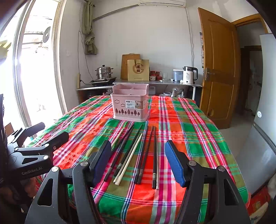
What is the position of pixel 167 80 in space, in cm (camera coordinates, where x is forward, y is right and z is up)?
(151.7, 45.9, 53.1)

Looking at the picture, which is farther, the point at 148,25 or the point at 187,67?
the point at 148,25

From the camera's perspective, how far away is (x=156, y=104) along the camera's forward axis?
2.005 ft

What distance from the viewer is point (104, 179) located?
19.5 centimetres

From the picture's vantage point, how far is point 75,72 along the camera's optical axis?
134.3 centimetres

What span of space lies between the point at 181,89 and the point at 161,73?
0.405 m

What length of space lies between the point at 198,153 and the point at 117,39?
6.430 feet

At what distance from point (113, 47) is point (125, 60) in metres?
0.356

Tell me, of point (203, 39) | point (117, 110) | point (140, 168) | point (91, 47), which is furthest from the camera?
point (91, 47)

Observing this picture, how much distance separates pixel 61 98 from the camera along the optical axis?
4.111 feet

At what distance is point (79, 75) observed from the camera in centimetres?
140.9

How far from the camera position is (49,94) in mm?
1217

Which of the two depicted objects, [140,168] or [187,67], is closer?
[140,168]

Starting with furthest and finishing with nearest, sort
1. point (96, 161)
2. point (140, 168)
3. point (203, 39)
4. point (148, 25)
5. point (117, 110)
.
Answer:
point (148, 25) > point (203, 39) > point (117, 110) > point (140, 168) > point (96, 161)

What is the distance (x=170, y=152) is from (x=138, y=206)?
0.464 feet

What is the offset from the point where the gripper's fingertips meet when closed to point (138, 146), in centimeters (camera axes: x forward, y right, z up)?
(17.0, 0.4, -5.3)

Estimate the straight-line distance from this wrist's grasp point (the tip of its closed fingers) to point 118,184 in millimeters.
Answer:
128

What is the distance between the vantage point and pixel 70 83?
4.330ft

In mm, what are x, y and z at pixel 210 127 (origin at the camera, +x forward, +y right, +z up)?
(347, 287, -48)

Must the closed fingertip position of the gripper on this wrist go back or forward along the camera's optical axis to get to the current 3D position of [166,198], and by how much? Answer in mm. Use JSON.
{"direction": "forward", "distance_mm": 22}

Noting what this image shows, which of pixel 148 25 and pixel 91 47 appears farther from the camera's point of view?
pixel 91 47

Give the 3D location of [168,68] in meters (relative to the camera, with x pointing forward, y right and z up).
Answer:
(1.581, 0.513, 0.770)

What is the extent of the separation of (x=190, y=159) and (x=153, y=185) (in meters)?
0.122

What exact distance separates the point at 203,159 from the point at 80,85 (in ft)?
5.921

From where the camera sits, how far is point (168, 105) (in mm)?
587

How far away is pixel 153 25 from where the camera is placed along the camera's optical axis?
4.224 feet

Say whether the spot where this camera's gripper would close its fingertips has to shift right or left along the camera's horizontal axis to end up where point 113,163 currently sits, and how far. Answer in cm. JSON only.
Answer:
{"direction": "left", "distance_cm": 6.0}
